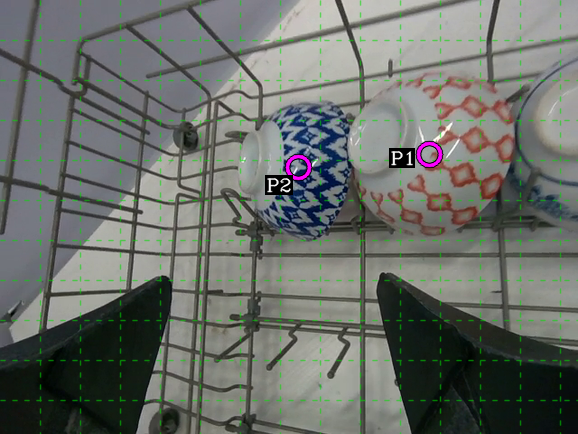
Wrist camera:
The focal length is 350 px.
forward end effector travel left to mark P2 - 10.6 cm
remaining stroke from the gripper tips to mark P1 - 8.0 cm
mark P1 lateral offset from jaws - right: 8.6 cm
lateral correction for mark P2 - right
